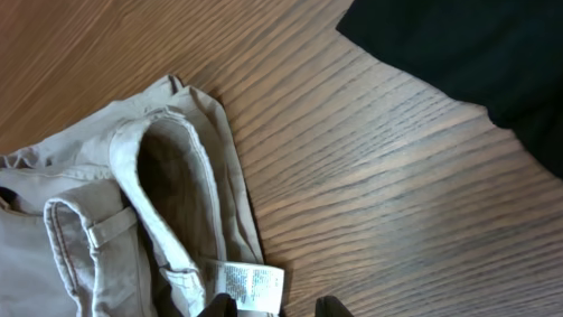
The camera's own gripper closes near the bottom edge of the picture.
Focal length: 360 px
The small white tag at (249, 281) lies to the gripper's left.
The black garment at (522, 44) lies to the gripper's right.
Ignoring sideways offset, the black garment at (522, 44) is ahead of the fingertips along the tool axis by 13.0 centimeters.
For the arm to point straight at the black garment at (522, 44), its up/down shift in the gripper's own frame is 5.8 centimeters up.
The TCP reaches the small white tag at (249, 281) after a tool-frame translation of 1.9 centimeters left, 10.3 centimeters down and 13.6 centimeters forward.
